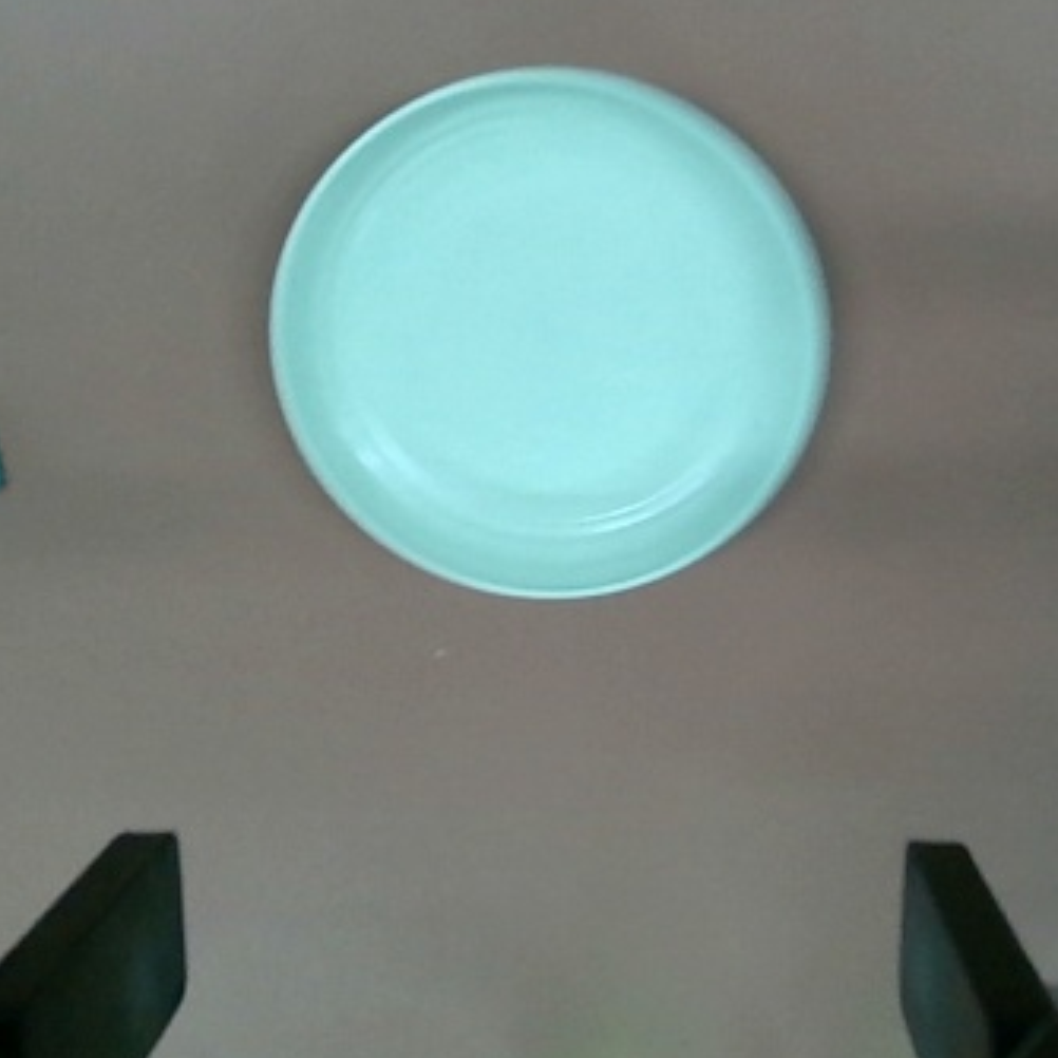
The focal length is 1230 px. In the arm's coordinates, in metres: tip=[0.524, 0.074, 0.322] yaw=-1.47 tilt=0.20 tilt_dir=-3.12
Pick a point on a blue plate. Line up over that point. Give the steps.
Blue plate: at (552, 324)
Where the gripper would land: (610, 326)
Offset right in the image ≈ -0.021 m
Offset up in the image ≈ 0.000 m
Image right, in the arm's axes = (cos(yaw), sin(yaw)) = (cos(-1.47), sin(-1.47)) = (0.101, -0.995)
Image up, in the arm's axes = (-sin(yaw), cos(yaw)) = (0.995, 0.101)
Move = offset right · image right + offset up · image up = -0.021 · (0.101, -0.995) + 0.000 · (0.995, 0.101) = (-0.002, 0.021) m
New position = tip + move = (0.524, 0.074) + (-0.002, 0.021) = (0.522, 0.095) m
Distance to move = √((-0.002)² + 0.021²) = 0.021 m
Lined up before moving (within 0.02 m)? 0.021 ≥ 0.02, so no
